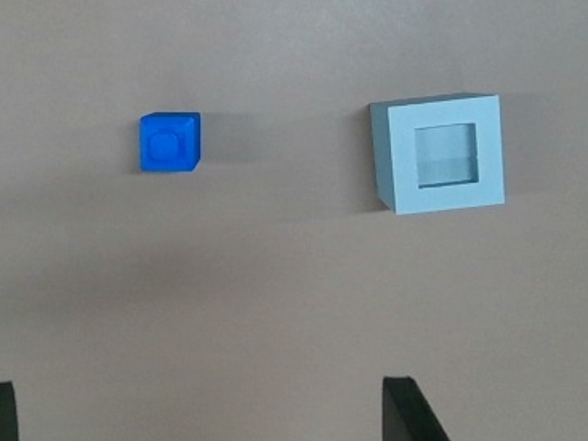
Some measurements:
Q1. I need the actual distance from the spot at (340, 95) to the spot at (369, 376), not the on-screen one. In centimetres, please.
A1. The 3D distance between the spot at (340, 95) and the spot at (369, 376) comes to 28.1cm.

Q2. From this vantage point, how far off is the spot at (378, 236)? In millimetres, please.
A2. Measured from the camera, the spot at (378, 236) is 608mm away.

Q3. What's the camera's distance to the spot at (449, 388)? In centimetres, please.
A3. Relative to the camera, the spot at (449, 388) sits at a depth of 65.0cm.

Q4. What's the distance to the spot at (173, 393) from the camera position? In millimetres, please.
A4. Measured from the camera, the spot at (173, 393) is 633mm away.

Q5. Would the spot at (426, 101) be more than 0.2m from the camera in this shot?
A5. Yep.

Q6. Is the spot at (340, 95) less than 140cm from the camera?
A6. Yep.

